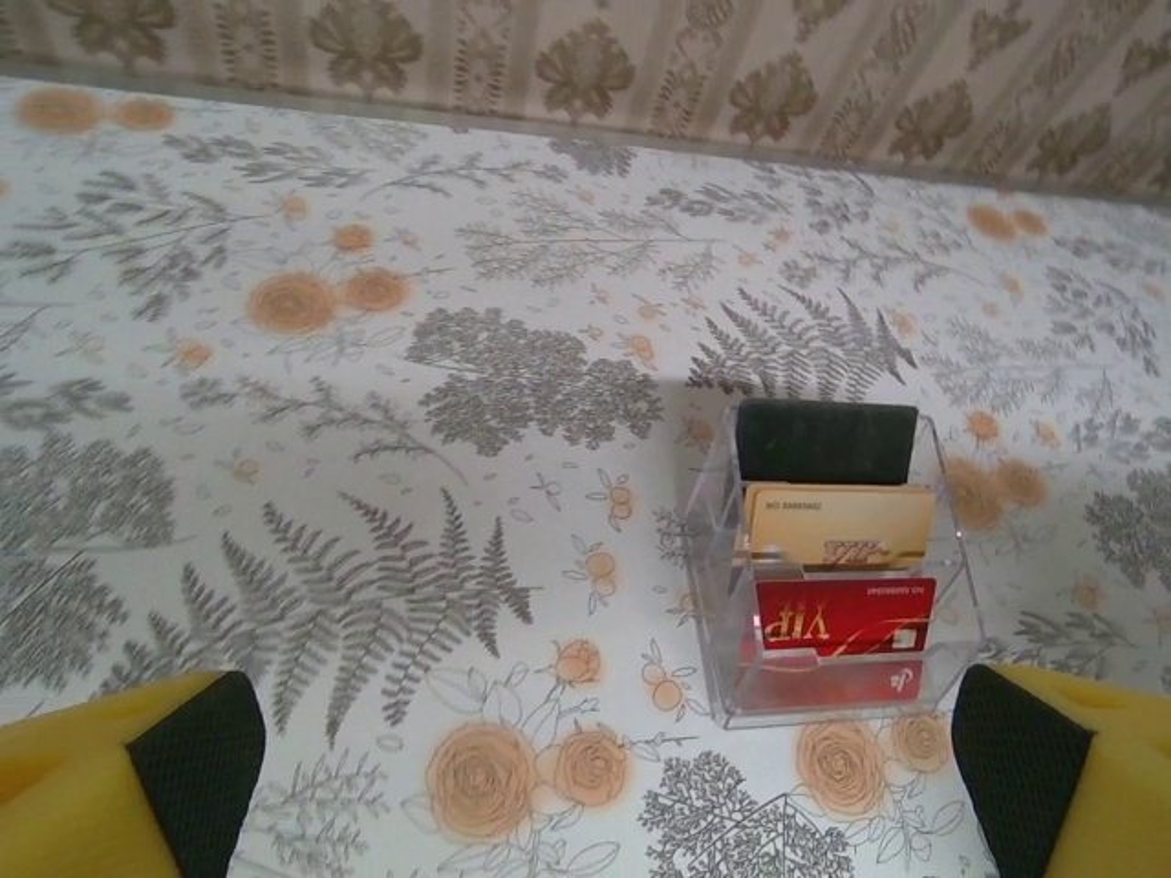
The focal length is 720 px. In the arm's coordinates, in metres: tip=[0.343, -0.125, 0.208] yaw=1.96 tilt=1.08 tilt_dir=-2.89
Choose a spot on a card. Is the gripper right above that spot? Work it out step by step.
Card: at (827, 529)
Where the gripper would land: (470, 844)
Gap right in the image ≈ 0.131 m
Gap up in the image ≈ 0.111 m
Image right, in the arm's axes = (cos(yaw), sin(yaw)) = (cos(1.96), sin(1.96)) = (-0.379, 0.925)
Image up, in the arm's axes = (-sin(yaw), cos(yaw)) = (-0.925, -0.379)
Move = gap right * image right + gap up * image up = 0.131 * (-0.379, 0.925) + 0.111 * (-0.925, -0.379) = (-0.152, 0.079) m
Target = tip + move = (0.343, -0.125) + (-0.152, 0.079) = (0.191, -0.046) m
Distance to move = sqrt((-0.152)^2 + 0.079^2) = 0.171 m
Lined up (within 0.02 m)? 0.171 >= 0.02, so no
